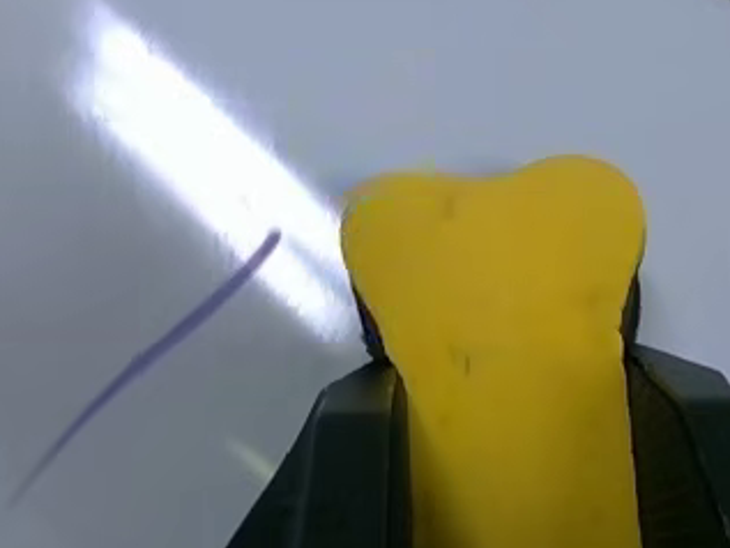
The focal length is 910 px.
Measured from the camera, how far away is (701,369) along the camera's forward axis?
0.294ft

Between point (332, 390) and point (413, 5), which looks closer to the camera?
point (332, 390)

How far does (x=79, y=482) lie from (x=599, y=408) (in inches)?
2.74

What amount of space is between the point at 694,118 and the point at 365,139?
4.5cm

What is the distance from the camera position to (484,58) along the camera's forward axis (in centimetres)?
12.7

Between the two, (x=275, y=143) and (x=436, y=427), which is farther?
(x=275, y=143)

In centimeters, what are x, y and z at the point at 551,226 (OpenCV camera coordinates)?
(2.1, -0.5, 10.2)

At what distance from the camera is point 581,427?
9.2 centimetres

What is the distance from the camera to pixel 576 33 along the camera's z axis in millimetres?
126

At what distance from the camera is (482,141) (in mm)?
125

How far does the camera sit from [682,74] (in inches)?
4.80

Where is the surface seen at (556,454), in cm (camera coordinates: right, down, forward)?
(2.0, 1.9, 9.2)

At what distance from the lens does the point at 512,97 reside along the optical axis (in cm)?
12.5

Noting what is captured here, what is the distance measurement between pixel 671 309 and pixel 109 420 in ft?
0.25

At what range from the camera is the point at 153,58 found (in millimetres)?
134

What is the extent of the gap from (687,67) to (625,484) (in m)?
0.06

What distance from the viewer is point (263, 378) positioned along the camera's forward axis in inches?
4.81

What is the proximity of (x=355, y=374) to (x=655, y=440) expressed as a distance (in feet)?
0.10

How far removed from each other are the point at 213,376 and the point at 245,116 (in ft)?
0.12

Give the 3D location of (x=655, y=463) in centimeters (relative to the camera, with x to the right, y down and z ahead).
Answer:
(2.7, 1.8, 8.4)

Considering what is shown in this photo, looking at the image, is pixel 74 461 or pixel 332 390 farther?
pixel 74 461
